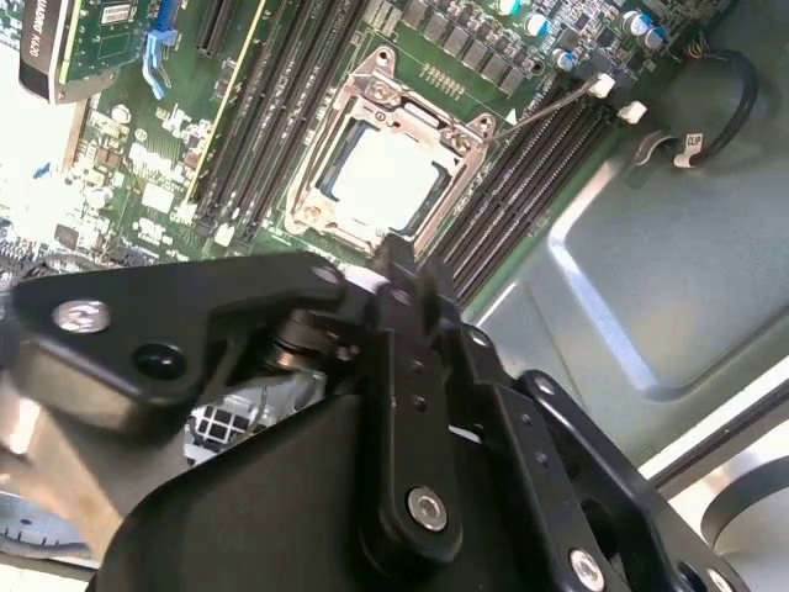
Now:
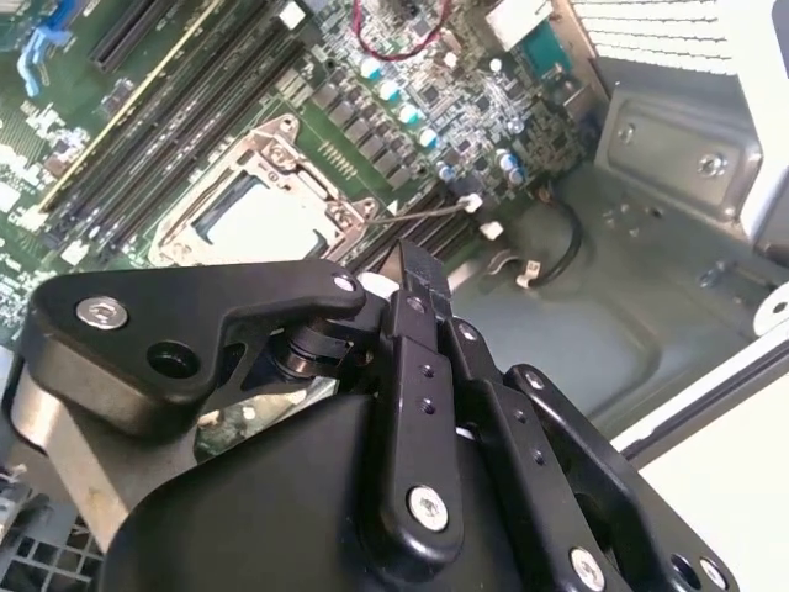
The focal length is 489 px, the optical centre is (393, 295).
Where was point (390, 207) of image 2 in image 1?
[508, 118]
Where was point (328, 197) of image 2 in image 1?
[440, 125]
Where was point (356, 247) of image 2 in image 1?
[480, 171]
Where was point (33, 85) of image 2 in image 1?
[159, 89]
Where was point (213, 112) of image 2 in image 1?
[311, 67]
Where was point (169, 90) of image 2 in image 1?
[268, 58]
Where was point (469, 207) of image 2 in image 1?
[597, 92]
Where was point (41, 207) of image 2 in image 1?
[188, 198]
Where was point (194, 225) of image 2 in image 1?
[318, 186]
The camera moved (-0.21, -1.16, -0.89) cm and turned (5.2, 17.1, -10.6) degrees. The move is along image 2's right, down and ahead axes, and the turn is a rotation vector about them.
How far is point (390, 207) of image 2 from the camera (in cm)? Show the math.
In image 1: (508, 118)
Lens distortion: small
With the camera's turn undone = (508, 118) rotated by (-5.2, -17.1, 10.6) degrees = (384, 181)
Disparity in y = 181 - 207 = -26 px
Pixels from centre = 181 - 295 = -114 px
Depth = (focal length * move down - pixels from centre * move ahead) / disparity = (489 * (-1.16) - (-114) * (-0.89)) / (-26) = (-567.24 - 101.46) / (-26) = -668.7 / (-26) = 25.7 cm
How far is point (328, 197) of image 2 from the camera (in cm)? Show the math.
In image 1: (440, 125)
Lens distortion: small
With the camera's turn undone = (440, 125) rotated by (-5.2, -17.1, 10.6) degrees = (320, 170)
Disparity in y = 170 - 197 = -27 px
Pixels from centre = 170 - 295 = -125 px
Depth = (focal length * move down - pixels from centre * move ahead) / disparity = (489 * (-1.16) - (-125) * (-0.89)) / (-27) = (-567.24 - 111.25) / (-27) = -678.49 / (-27) = 25.1 cm
